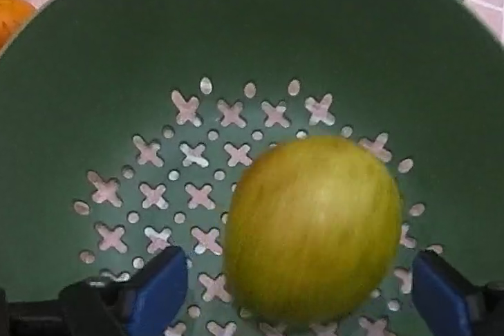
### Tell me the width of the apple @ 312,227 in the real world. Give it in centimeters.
5.8 centimeters

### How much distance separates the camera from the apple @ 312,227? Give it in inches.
6.1 inches

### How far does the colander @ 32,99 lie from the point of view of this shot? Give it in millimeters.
168 millimeters

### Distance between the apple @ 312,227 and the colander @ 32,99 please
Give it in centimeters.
10.9 centimeters

